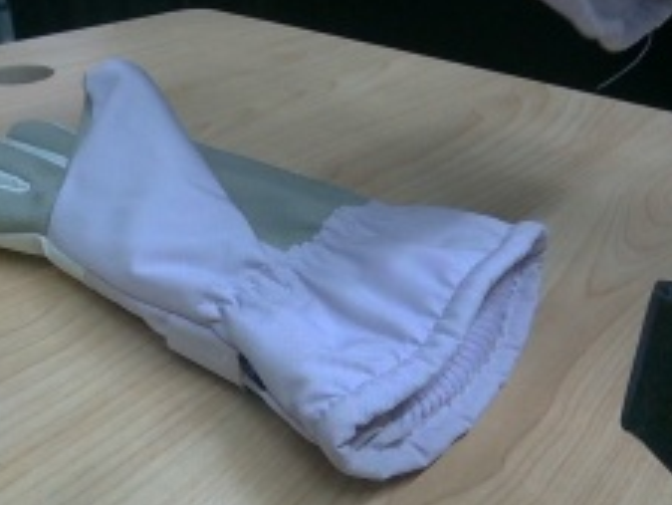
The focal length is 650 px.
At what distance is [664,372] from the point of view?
89mm

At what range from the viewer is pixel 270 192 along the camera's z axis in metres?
0.246

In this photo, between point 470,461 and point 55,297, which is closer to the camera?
point 470,461

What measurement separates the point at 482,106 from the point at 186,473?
1.082 ft

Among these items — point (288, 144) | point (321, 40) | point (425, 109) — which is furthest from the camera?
point (321, 40)

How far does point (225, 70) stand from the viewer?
18.31 inches

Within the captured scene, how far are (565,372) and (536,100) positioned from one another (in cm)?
27.2

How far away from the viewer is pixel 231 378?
180mm

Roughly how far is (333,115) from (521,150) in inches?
4.25

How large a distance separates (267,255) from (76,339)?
70mm

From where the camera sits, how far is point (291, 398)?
15.5 centimetres

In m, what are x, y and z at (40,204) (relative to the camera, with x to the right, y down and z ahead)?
(-0.106, -0.017, 0.222)

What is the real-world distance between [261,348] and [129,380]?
5.0cm

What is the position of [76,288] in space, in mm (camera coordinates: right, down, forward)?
(-93, 13, 222)

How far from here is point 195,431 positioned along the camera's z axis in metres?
0.171

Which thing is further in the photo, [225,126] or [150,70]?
[150,70]

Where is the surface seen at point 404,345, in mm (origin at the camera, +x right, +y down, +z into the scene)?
(17, 23, 166)

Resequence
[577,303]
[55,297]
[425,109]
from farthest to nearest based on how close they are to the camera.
[425,109] > [577,303] > [55,297]

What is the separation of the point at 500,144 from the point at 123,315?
235 millimetres

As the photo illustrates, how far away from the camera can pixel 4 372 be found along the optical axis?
7.16 inches

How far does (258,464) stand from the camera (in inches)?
6.46

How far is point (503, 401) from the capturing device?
19.3cm

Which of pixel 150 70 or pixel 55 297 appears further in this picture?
pixel 150 70
